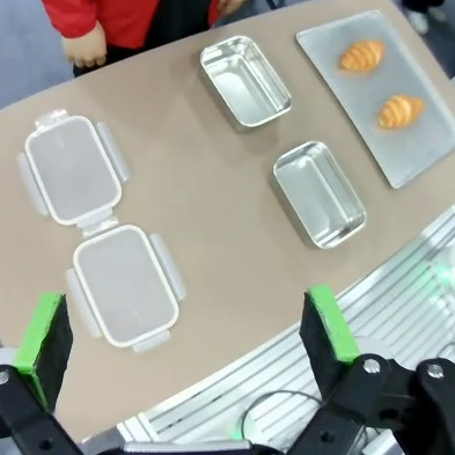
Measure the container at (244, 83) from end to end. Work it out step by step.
Physical size ≈ 18.3 cm
Opposite edges: (218, 44), (268, 120)
Size in pixels = √((268 - 218)² + (120 - 44)²) = 91 px
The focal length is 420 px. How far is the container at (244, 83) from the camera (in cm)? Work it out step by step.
Distance = focal length × physical size / size in pixels = 420 × 18.3 / 91 = 84.5 cm
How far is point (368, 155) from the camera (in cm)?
83.6
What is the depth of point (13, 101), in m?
1.684
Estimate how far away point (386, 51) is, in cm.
93.8
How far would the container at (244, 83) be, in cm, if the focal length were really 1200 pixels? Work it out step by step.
Distance = focal length × physical size / size in pixels = 1200 × 18.3 / 91 = 241.3 cm
